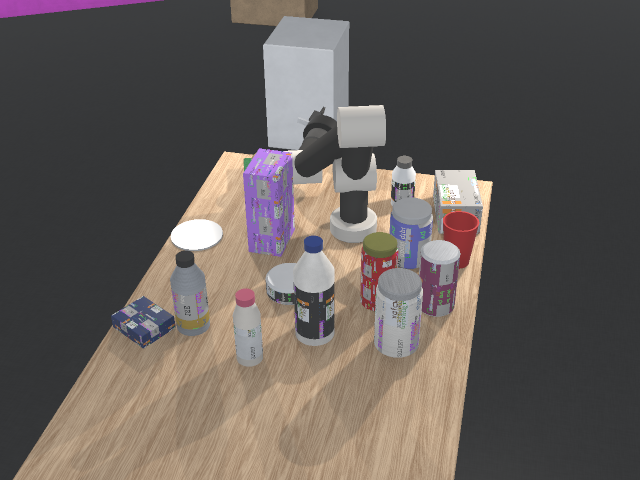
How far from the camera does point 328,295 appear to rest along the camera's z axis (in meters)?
1.351

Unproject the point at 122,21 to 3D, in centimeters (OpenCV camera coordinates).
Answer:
(-104.3, -115.3, 445.3)

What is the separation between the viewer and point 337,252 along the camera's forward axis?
161.2 centimetres

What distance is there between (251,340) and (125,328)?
231mm

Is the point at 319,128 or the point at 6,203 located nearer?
the point at 319,128

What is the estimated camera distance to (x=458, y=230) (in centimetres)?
150.9

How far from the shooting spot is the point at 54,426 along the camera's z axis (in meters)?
1.267

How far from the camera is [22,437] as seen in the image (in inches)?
85.37

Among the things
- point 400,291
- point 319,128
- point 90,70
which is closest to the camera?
point 400,291

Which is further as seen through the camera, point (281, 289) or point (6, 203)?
point (6, 203)

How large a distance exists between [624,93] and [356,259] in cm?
257.0

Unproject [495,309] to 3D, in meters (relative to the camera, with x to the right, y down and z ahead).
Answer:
(0.532, 0.211, 2.556)

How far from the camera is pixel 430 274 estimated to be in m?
1.407

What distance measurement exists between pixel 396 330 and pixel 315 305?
0.443 feet

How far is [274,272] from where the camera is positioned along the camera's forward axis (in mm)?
1507

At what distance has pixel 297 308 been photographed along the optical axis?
4.509 ft

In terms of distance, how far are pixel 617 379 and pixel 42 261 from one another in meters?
1.814
